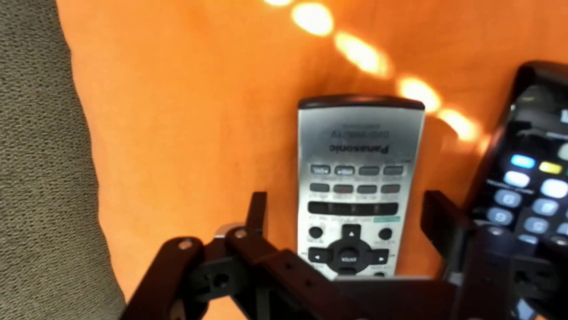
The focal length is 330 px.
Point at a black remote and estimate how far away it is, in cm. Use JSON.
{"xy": [525, 177], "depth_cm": 14.0}
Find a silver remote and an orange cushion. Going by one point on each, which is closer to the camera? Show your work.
Silver remote: at (357, 177), depth ≈ 13.7 cm
Orange cushion: at (186, 146), depth ≈ 15.8 cm
Depths: 13.7 < 15.8
Closer: silver remote
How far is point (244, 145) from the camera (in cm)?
15.3
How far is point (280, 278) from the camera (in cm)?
8.7
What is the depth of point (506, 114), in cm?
14.0
